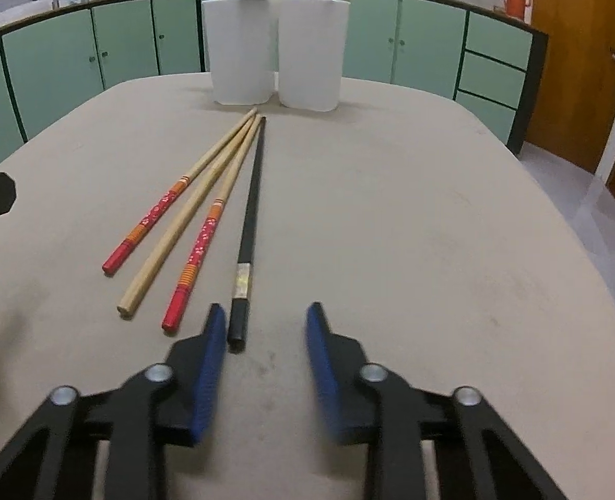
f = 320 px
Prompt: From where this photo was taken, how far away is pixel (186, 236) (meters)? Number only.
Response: 0.16

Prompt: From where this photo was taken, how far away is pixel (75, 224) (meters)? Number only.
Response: 0.16

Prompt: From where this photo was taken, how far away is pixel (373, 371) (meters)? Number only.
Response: 0.08

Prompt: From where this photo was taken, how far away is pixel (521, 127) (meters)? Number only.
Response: 1.40

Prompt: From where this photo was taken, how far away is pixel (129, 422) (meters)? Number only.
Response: 0.06

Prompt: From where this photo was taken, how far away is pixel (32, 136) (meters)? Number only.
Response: 0.97

